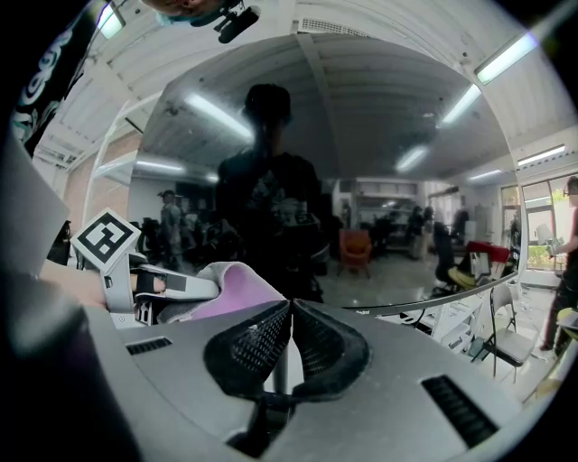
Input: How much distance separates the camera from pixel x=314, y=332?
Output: 79 mm
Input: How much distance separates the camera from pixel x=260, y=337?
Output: 70 mm
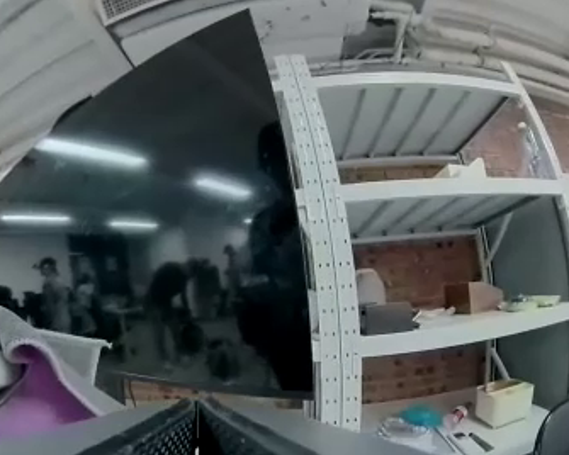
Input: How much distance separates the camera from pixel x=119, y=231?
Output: 464 mm
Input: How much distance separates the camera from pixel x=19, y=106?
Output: 1313 mm
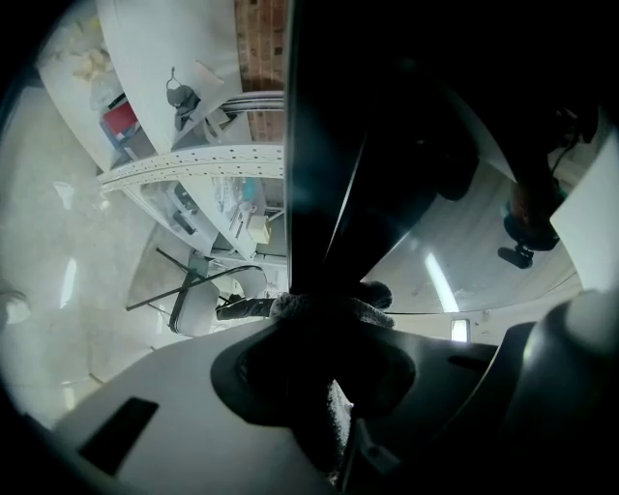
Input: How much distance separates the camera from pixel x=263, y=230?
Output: 1074 mm
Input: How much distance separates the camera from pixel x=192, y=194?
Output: 463 mm
